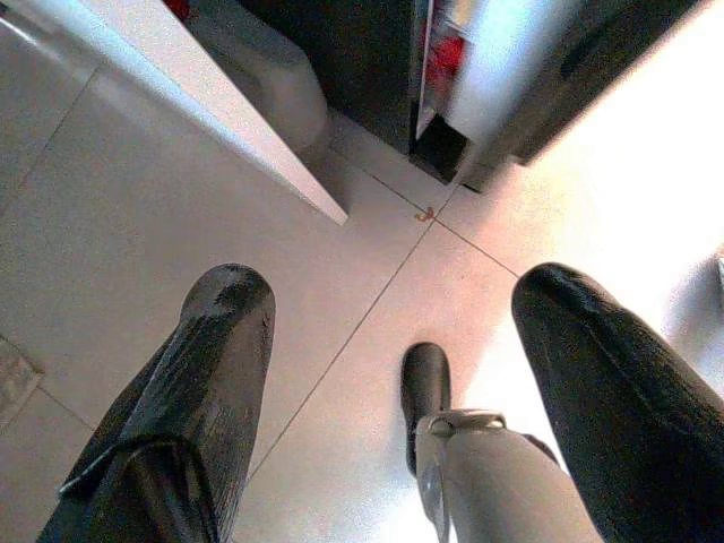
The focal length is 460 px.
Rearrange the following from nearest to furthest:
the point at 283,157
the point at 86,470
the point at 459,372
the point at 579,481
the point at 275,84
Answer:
1. the point at 86,470
2. the point at 579,481
3. the point at 283,157
4. the point at 275,84
5. the point at 459,372

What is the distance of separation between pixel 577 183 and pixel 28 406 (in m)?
0.90

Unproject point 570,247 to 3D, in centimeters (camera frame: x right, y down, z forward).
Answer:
(28.8, -3.0, 64.2)

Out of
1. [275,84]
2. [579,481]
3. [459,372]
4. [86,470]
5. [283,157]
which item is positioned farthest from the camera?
[459,372]

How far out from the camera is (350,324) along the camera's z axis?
666 millimetres

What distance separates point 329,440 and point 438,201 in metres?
0.38

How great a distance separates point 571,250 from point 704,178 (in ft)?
0.68

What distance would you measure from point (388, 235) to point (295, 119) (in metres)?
0.22

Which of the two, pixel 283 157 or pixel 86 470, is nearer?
pixel 86 470

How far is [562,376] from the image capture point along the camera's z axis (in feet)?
0.28

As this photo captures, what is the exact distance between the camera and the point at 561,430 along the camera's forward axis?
8.6 cm

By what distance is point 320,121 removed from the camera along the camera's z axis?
570 millimetres

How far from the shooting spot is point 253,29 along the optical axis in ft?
1.55

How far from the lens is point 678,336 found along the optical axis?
2.047ft

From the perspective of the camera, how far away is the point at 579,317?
0.08 metres

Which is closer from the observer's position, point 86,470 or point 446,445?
point 86,470

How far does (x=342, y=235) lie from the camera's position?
0.67 metres

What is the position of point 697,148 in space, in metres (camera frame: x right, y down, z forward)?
(0.462, -0.166, 0.634)

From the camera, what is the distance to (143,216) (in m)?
0.70

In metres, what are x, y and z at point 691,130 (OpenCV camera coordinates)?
(0.456, -0.192, 0.636)

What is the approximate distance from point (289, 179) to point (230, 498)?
1.091 ft

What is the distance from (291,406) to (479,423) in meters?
0.36

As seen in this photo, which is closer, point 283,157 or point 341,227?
point 283,157
